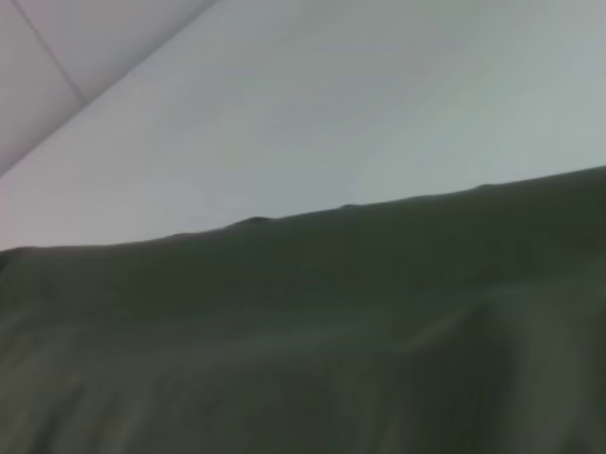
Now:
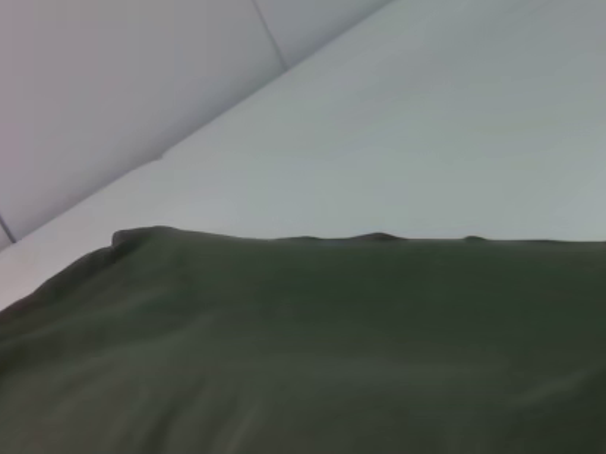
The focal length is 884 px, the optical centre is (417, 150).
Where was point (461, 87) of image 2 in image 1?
[260, 98]
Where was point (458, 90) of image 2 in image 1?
[257, 102]
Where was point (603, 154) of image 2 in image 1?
[390, 145]
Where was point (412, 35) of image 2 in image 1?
[211, 53]
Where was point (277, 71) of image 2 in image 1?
[75, 107]
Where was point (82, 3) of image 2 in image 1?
out of view
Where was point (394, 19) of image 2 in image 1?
[194, 39]
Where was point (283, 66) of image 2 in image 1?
[81, 102]
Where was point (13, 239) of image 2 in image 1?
out of view
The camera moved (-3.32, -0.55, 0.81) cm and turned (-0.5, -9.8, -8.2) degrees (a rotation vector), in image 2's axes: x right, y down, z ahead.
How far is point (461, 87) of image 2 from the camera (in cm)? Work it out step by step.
Same point in image 1: (260, 98)
Lens distortion: small
With the camera's turn undone = (260, 98) rotated by (0.5, 9.8, 8.2) degrees = (422, 80)
Parallax in x = 422 - 461 = -39 px
Pixels from centre = 422 - 417 = 5 px
Depth = (focal length × move right - pixels from centre × move ahead) / parallax = (884 × (-3.32) - 5 × 0.81) / (-39) = (-2934.88 - 4.05) / (-39) = -2938.93 / (-39) = 75.4 cm
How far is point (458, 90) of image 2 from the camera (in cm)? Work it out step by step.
Same point in image 1: (257, 102)
Lens distortion: small
With the camera's turn undone = (257, 102) rotated by (0.5, 9.8, 8.2) degrees = (418, 84)
Parallax in x = 418 - 458 = -40 px
Pixels from centre = 418 - 417 = 1 px
Depth = (focal length × move right - pixels from centre × move ahead) / parallax = (884 × (-3.32) - 1 × 0.81) / (-40) = (-2934.88 - 0.81) / (-40) = -2935.69 / (-40) = 73.4 cm
